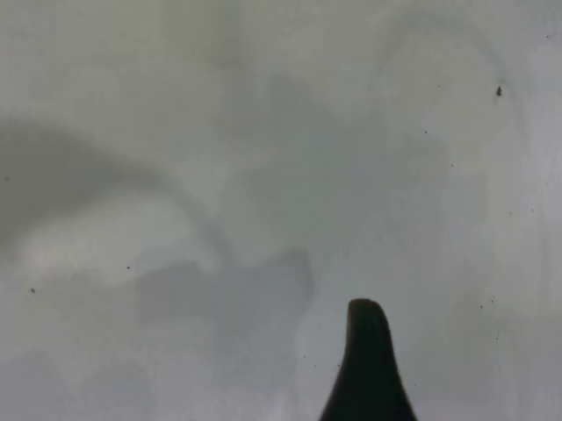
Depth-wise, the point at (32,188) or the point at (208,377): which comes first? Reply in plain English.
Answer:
The point at (32,188) is in front.
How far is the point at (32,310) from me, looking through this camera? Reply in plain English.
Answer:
I'd estimate 148 mm.
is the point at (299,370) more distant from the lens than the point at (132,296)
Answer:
yes
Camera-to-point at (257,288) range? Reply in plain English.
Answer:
187 mm from the camera.
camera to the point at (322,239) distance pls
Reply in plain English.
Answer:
Around 205 mm.
